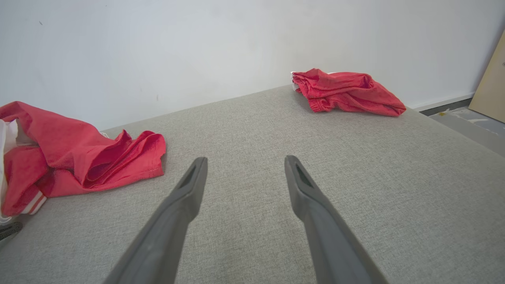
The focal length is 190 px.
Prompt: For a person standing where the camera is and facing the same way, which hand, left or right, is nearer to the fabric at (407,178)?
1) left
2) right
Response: 2)

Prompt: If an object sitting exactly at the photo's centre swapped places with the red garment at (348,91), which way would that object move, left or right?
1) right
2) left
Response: 1)

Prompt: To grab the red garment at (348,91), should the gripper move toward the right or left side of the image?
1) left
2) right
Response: 2)

